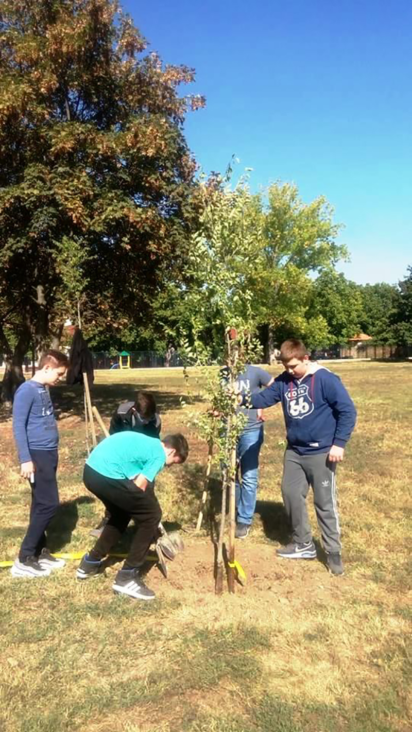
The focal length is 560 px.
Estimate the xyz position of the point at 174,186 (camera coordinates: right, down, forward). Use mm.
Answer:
(-777, -4415, 13633)

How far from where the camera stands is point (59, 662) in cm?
343

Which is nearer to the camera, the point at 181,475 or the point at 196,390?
the point at 196,390

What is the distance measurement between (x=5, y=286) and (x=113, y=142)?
5.34 metres

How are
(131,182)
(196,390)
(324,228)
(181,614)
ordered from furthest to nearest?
1. (324,228)
2. (131,182)
3. (196,390)
4. (181,614)

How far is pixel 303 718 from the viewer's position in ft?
9.56

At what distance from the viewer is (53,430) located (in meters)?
4.88

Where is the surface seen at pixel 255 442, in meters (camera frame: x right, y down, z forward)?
(0.49, 0.76, 5.52)

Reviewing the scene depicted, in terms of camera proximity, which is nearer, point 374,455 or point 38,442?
point 38,442

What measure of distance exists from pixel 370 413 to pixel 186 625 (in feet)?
39.4

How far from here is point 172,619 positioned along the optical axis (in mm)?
4000

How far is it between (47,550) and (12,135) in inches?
427

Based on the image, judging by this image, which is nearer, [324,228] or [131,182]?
[131,182]

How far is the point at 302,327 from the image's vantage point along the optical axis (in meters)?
50.7

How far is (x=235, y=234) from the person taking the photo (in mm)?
4434

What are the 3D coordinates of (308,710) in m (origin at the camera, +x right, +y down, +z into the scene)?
(0.55, 1.84, 2.98)

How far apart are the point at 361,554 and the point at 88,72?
12799mm

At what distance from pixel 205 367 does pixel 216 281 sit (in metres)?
0.70

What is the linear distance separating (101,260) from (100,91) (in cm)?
418

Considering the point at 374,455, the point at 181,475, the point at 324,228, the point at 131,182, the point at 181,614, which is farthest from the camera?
the point at 324,228

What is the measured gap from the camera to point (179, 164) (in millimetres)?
14266

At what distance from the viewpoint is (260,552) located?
5.15 m

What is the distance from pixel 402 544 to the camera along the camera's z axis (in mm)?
5379
